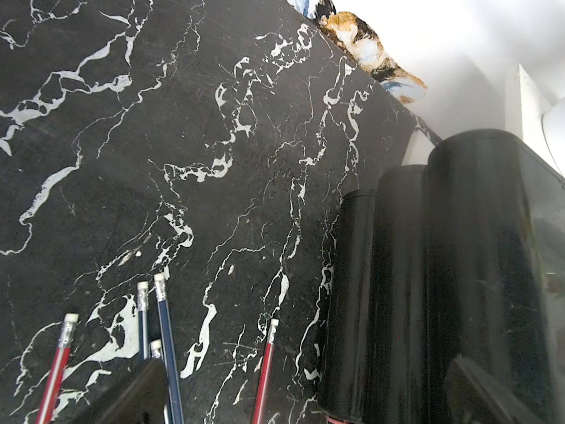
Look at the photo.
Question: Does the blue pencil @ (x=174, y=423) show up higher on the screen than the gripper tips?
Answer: No.

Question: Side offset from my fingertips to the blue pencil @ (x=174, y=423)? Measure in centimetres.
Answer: Left 9.4 cm.

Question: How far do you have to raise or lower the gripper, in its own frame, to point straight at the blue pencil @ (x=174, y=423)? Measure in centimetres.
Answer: Down 13.3 cm.

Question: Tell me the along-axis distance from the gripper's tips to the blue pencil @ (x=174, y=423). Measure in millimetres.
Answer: About 60 mm.

